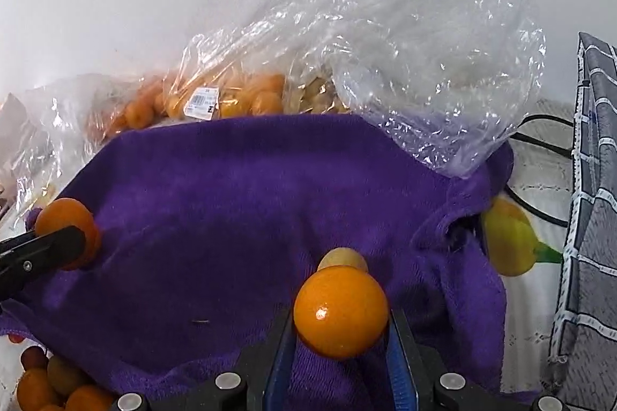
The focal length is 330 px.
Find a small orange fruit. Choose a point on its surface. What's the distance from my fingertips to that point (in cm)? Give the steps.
Where the fingertips would meet: pixel (342, 324), depth ≈ 12.9 cm
Small orange fruit: pixel (340, 306), depth ≈ 10.5 cm
Forward = object depth - fingertip depth = 10.5 - 12.9 = -2.4 cm
Right of the fingertips ≈ -0.1 cm
Down from the fingertips ≈ -1.3 cm
Straight-line distance = √(forward² + right² + down²) = √((-2.4)² + (-0.1)² + (-1.3)²) = 2.7 cm
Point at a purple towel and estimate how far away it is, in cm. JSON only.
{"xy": [215, 219], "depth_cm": 21.3}
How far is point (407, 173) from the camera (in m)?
0.208
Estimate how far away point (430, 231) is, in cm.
14.9
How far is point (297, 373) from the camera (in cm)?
13.3
